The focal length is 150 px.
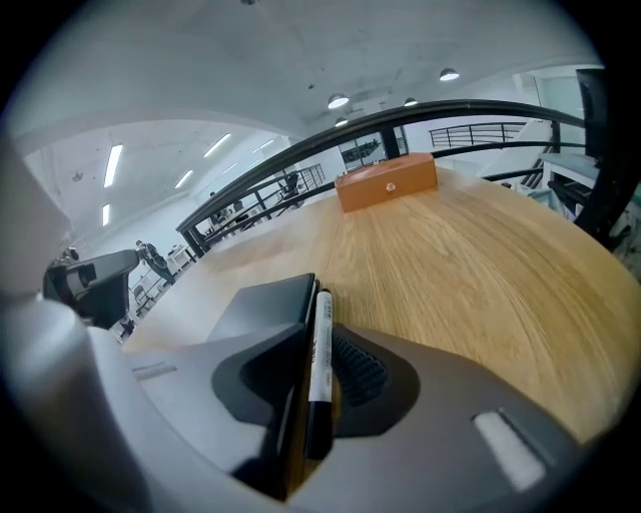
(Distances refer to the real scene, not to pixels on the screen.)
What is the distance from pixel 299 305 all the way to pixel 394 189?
12.68 inches

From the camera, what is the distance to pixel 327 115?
461.2 centimetres

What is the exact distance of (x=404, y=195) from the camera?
12.84 inches

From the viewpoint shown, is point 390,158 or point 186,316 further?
point 390,158

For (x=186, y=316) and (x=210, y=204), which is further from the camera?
(x=210, y=204)

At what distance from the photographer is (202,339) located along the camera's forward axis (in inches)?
7.26

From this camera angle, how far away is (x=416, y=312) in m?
0.115

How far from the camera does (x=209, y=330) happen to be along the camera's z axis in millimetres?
199

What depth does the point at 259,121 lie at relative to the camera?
2.290 m

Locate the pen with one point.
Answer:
[318, 345]

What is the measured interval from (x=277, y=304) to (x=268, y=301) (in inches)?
0.75

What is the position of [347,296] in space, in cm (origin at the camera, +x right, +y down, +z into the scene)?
(2.9, 5.1, 16.3)

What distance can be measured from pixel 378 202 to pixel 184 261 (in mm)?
6498

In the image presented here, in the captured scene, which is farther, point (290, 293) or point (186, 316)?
point (186, 316)

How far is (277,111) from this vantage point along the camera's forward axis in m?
2.914

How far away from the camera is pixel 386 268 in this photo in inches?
6.82

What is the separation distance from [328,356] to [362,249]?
0.161 meters

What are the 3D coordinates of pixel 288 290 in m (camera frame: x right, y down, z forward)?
(-0.040, 0.050, 0.183)
